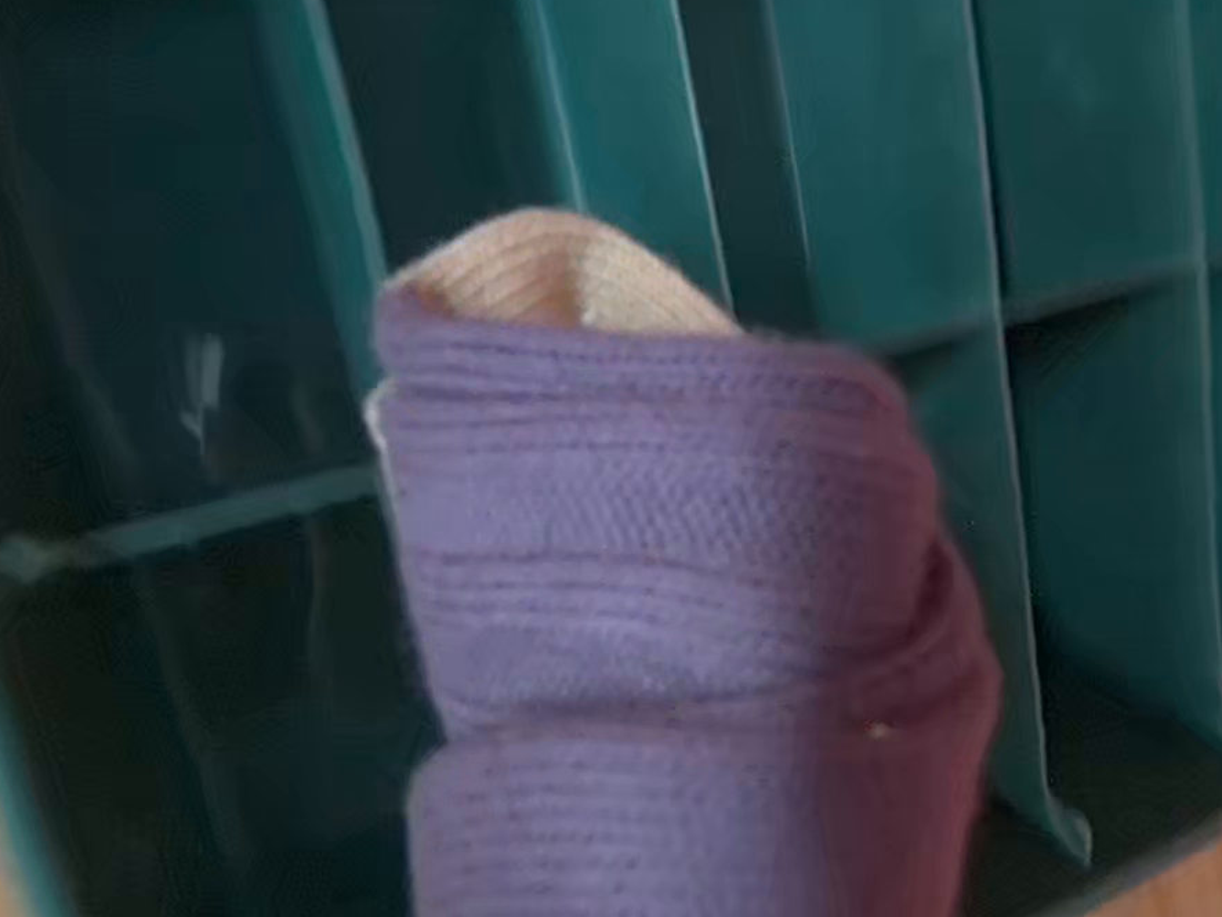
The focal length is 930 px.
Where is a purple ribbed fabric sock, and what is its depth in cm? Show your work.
Pixel: (681, 572)
Edges: (411, 856), (973, 815)
Size in pixels = sqrt((973 - 411)**2 + (856 - 815)**2) = 563 px
Real size ~ 4.6 cm
Distance = focal length * real size / size in pixels = 930 * 4.6 / 563 = 7.6 cm
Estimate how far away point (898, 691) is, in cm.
7.4
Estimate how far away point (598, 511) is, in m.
0.07
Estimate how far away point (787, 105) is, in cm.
23.2
